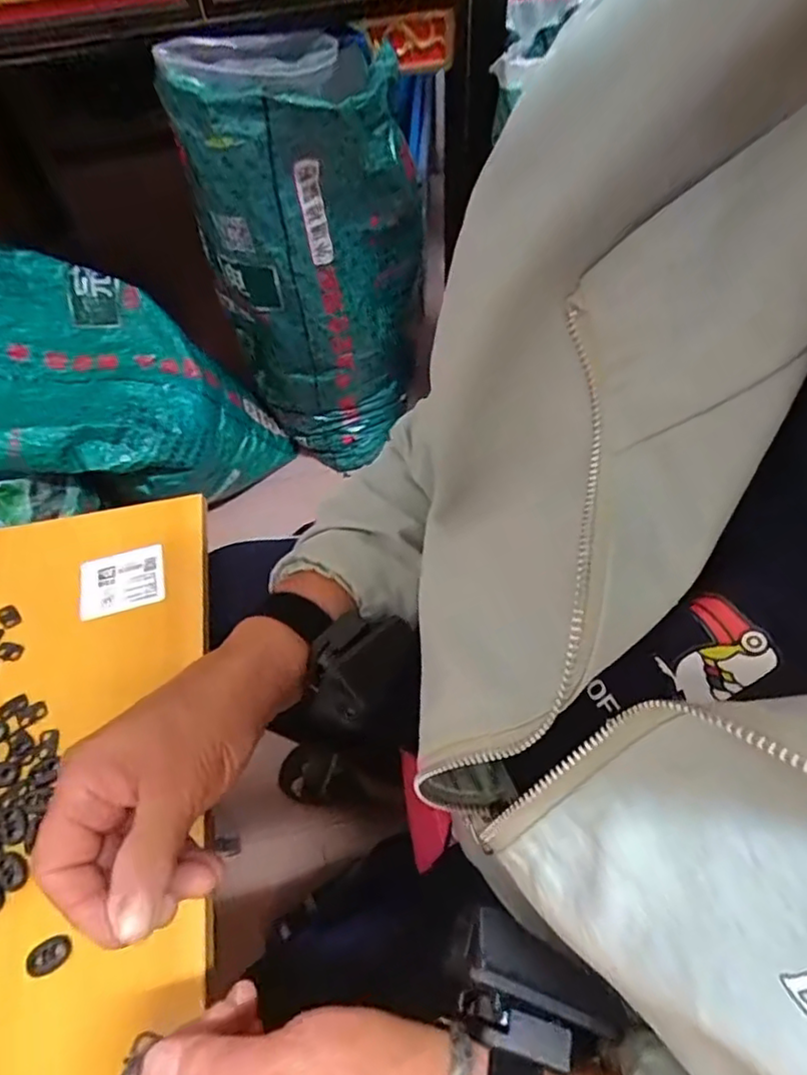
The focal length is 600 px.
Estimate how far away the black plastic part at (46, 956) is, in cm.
31.5
